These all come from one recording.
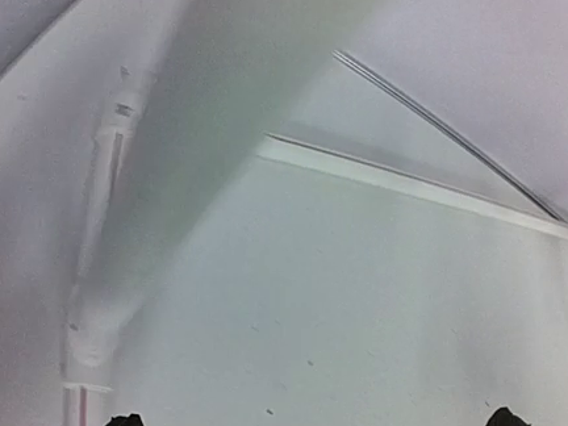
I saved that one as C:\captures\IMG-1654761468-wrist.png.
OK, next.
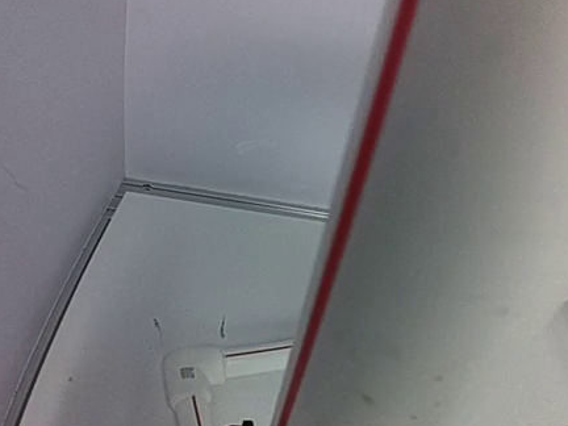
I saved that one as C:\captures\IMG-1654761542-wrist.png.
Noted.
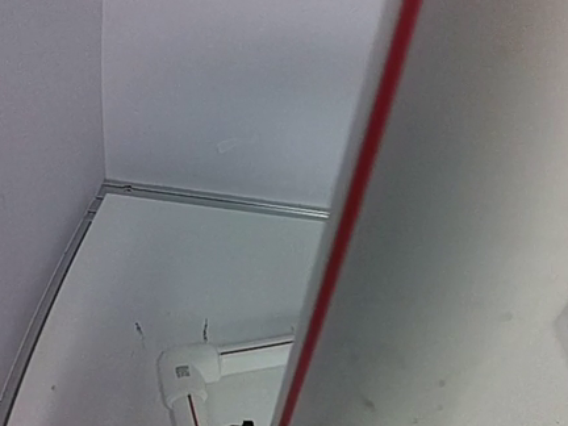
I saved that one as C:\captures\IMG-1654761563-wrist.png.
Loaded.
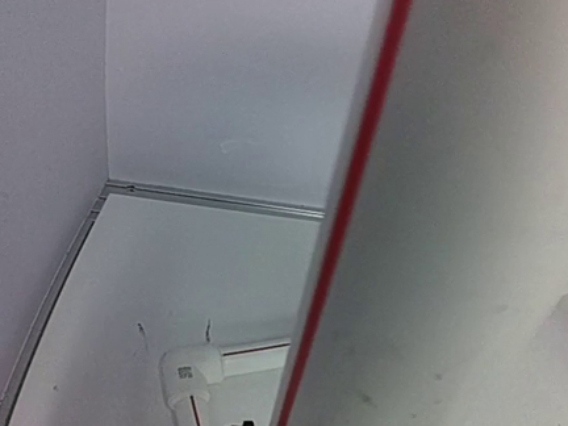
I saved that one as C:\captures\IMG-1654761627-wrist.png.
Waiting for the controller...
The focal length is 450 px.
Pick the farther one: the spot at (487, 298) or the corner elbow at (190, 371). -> The corner elbow at (190, 371).
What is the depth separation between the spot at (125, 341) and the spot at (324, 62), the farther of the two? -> 0.110 m.
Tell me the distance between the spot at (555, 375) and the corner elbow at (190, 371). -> 0.378 m.
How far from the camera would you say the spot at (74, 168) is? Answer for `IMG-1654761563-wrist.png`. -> 0.454 m.
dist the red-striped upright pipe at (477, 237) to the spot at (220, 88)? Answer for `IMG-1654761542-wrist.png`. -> 0.507 m.
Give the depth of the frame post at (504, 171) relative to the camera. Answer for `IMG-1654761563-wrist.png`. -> 0.039 m.
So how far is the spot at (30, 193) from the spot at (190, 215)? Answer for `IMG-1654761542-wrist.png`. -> 0.227 m.
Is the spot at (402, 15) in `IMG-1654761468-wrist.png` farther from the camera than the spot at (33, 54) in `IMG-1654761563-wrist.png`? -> Yes.
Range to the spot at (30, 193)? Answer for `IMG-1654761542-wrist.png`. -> 0.329 m.
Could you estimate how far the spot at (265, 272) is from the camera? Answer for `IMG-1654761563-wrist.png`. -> 0.473 m.
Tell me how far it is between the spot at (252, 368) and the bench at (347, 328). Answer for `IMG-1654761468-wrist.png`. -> 0.099 m.
